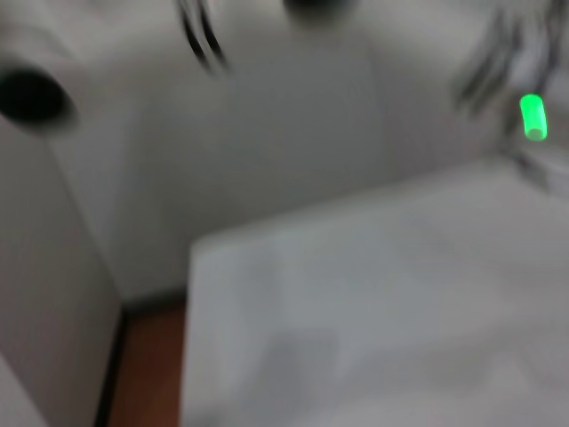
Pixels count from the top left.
Prompt: Find the table and give the pixel.
Response: (373,311)

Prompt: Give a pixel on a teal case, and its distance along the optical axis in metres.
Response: not found

Prompt: Estimate the distance that separates the surface at (291,253) and the surface at (457,280). (Unit: metres) Digits only.
Response: 0.202

